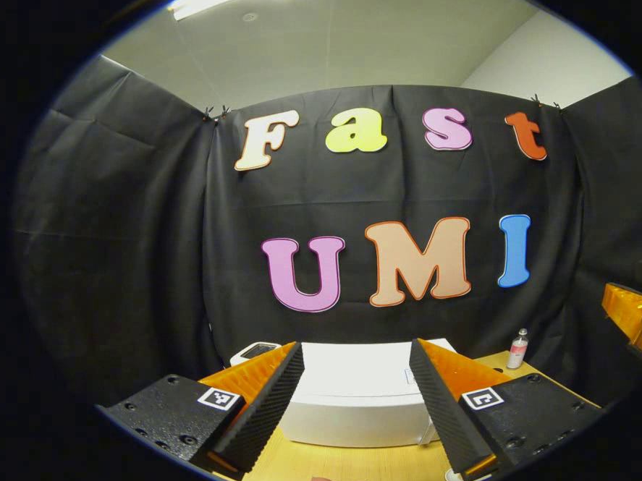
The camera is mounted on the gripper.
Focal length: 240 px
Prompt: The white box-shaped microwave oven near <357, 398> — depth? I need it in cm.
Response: 30.5 centimeters

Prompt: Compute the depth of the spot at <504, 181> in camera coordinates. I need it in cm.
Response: 59.3 centimeters

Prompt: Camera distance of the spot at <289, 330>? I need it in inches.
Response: 29.5 inches

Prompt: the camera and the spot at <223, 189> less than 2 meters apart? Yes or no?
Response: Yes

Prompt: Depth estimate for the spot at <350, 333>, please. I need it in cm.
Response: 69.7 centimeters

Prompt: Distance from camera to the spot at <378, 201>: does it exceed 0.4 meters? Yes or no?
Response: Yes

